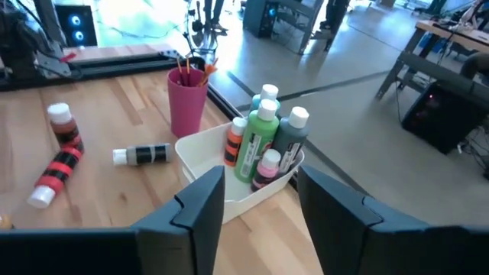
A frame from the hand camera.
Operator: To push the lilac bottle at pixel (267, 168) toward the white flip cap at pixel (43, 195), which side of the lilac bottle at pixel (267, 168) does my hand go on, right or left, from the camera's view?
Robot: right
Operator: If the camera were centred on the grey bottle at pixel (293, 132) and should pan to centre the white flip cap at pixel (43, 195), which pan direction would be an error, left or right?
Robot: right
Operator: If a perception system reported the grey bottle at pixel (293, 132)'s side relative to the gripper in the camera view without error, which side would it report, left or right?
Robot: right
